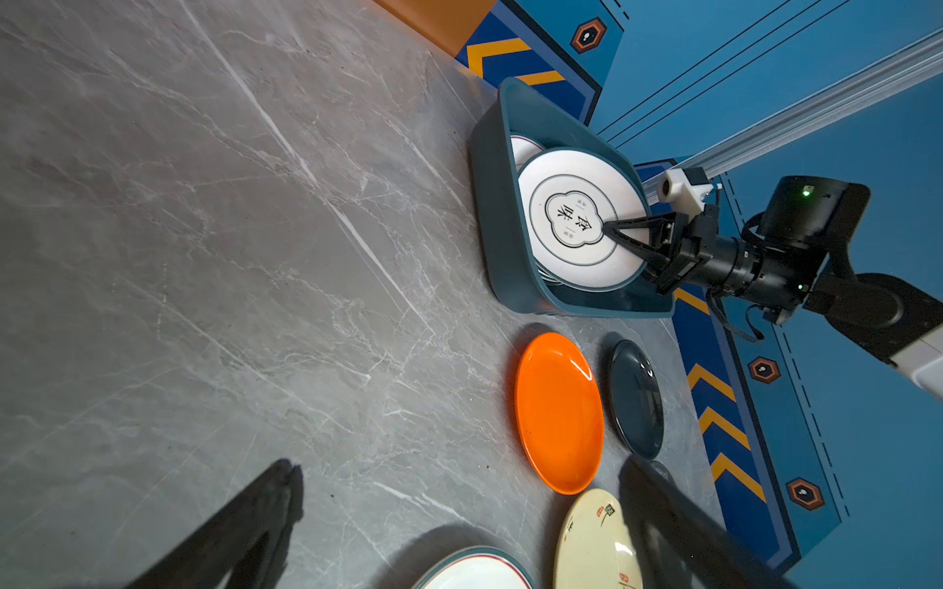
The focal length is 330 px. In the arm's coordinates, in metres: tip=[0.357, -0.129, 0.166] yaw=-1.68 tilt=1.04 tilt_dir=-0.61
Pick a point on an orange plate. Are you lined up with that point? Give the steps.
Orange plate: pixel (558, 401)
Spot straight below the gripper: (300, 457)
Error right in the image ≈ 0.265 m
Error up in the image ≈ 0.043 m
Image right, in the arm's axes = (cos(yaw), sin(yaw)) = (cos(-1.68), sin(-1.68)) = (-0.109, -0.994)
Image up, in the arm's axes = (-sin(yaw), cos(yaw)) = (0.994, -0.109)
Move = error right * image right + error up * image up = 0.265 * (-0.109, -0.994) + 0.043 * (0.994, -0.109) = (0.014, -0.268) m
Goal = tip + move = (0.357, -0.129) + (0.014, -0.268) = (0.371, -0.397) m
Length of the move = sqrt(0.014^2 + (-0.268)^2) = 0.268 m
Lined up (within 0.02 m)? 0.268 >= 0.02, so no
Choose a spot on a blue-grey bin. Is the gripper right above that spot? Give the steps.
Blue-grey bin: pixel (522, 113)
Spot straight below the gripper: (300, 457)
Error right in the image ≈ 0.179 m
Error up in the image ≈ 0.347 m
Image right, in the arm's axes = (cos(yaw), sin(yaw)) = (cos(-1.68), sin(-1.68)) = (-0.109, -0.994)
Image up, in the arm's axes = (-sin(yaw), cos(yaw)) = (0.994, -0.109)
Move = error right * image right + error up * image up = 0.179 * (-0.109, -0.994) + 0.347 * (0.994, -0.109) = (0.325, -0.216) m
Goal = tip + move = (0.357, -0.129) + (0.325, -0.216) = (0.682, -0.345) m
Length of the move = sqrt(0.325^2 + (-0.216)^2) = 0.390 m
Lined up (within 0.02 m)? 0.390 >= 0.02, so no
